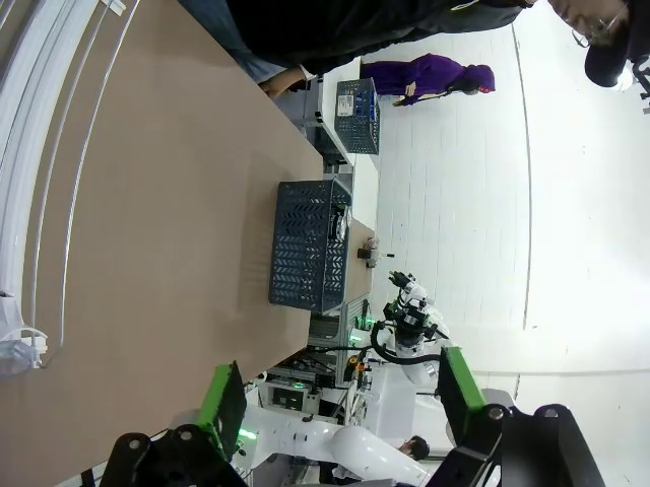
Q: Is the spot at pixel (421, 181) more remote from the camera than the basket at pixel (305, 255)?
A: yes
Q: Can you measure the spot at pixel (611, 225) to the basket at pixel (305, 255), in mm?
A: It's about 4637 mm.
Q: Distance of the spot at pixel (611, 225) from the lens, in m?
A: Depth: 3.68 m.
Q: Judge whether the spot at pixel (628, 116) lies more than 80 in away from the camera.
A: yes
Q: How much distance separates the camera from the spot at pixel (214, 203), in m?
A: It's 0.57 m away.
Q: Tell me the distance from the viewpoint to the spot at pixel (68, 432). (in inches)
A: Maybe 11 in.
